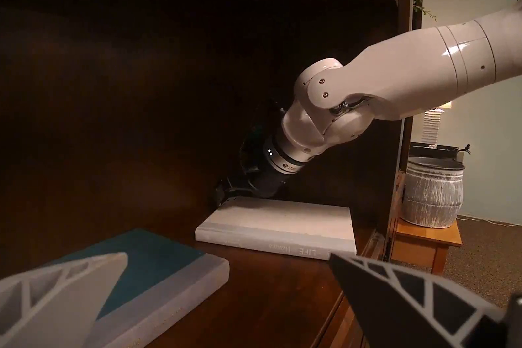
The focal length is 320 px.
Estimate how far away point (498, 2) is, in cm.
236.5
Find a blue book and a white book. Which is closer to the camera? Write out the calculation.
Blue book: at (167, 277), depth ≈ 34.1 cm
White book: at (251, 223), depth ≈ 52.3 cm
Comparison: 34.1 < 52.3
Closer: blue book
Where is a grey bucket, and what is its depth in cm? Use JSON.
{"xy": [433, 200], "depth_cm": 129.5}
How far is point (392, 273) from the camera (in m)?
0.083
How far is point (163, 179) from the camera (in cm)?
50.5
